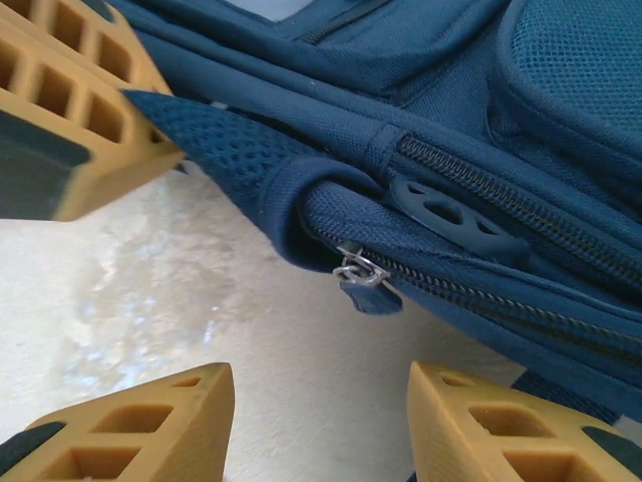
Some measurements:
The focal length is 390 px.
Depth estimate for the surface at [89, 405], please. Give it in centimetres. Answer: The depth is 7.0 cm.
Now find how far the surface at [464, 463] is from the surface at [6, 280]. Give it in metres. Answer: Around 0.248 m, point to point.
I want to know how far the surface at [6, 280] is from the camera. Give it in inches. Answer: Estimated at 8.3 in.
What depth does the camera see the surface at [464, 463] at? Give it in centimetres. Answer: Maybe 6.0 cm.
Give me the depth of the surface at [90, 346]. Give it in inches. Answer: Its depth is about 7.2 in.
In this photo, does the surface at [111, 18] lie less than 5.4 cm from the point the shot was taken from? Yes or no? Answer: no
